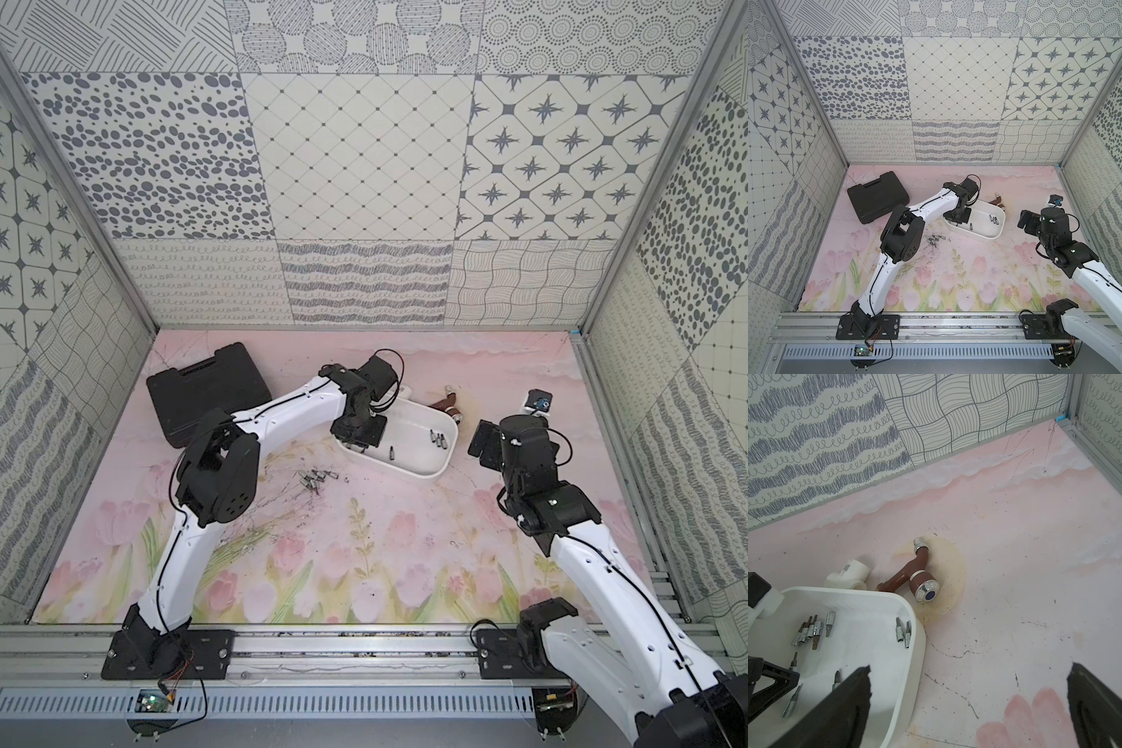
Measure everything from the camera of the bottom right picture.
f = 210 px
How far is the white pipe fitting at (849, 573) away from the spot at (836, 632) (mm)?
Roughly 85 millimetres
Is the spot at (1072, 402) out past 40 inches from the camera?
No
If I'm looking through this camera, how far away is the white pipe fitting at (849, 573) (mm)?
Roughly 355 millimetres
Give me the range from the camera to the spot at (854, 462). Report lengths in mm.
Roughly 503 millimetres
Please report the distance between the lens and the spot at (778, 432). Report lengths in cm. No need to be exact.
Roughly 44 centimetres
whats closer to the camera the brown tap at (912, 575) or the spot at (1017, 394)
The brown tap at (912, 575)
